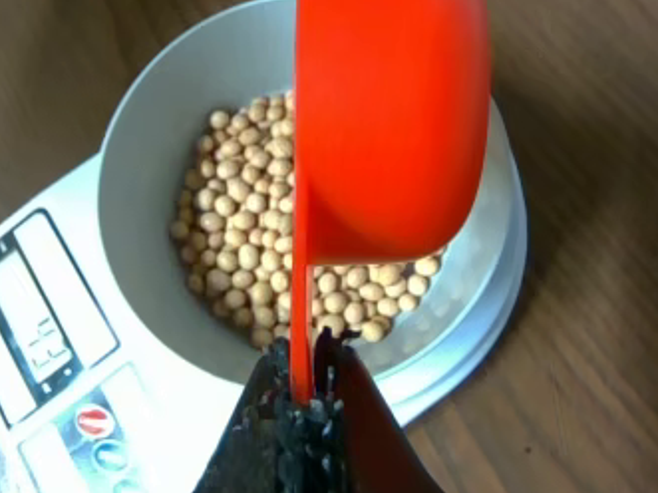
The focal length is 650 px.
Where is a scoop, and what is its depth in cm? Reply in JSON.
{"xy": [390, 6], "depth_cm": 9.5}
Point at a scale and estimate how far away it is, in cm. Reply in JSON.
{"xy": [108, 412], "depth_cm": 23.4}
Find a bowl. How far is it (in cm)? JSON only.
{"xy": [223, 66], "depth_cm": 21.4}
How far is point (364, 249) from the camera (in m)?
0.101
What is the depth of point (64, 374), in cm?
24.2
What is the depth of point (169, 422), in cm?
22.8
